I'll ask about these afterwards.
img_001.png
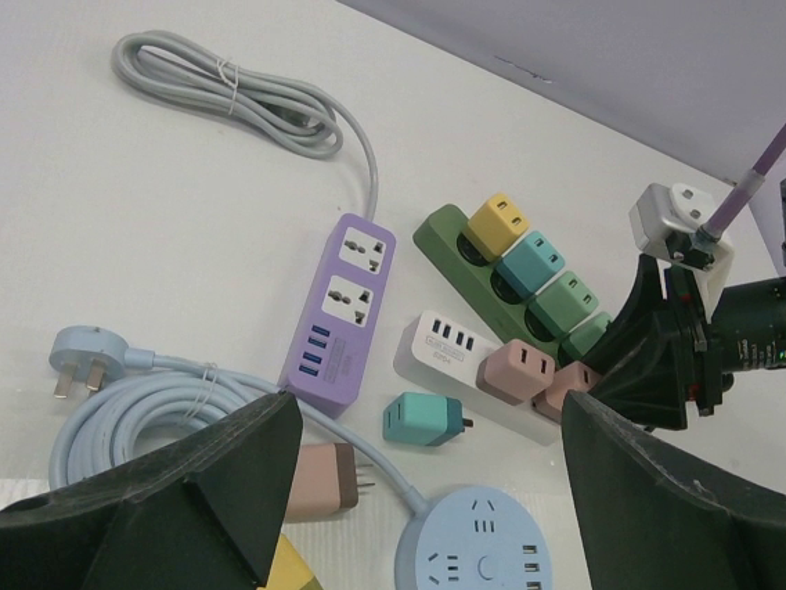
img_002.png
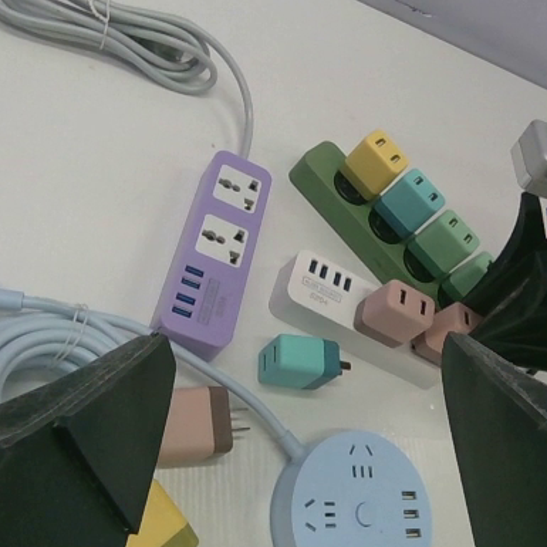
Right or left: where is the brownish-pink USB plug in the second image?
right
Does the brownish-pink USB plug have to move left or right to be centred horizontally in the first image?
left
